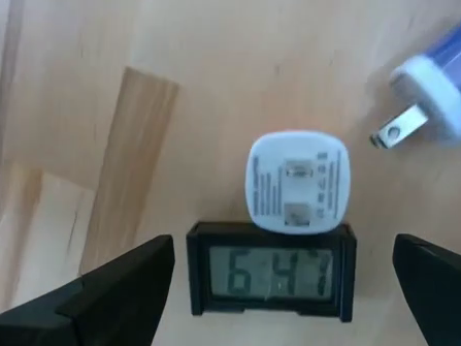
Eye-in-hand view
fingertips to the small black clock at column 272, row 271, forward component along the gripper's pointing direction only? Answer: 0.9 centimeters
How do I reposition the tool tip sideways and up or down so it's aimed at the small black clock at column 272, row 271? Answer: left by 0.3 centimeters, then down by 1.5 centimeters
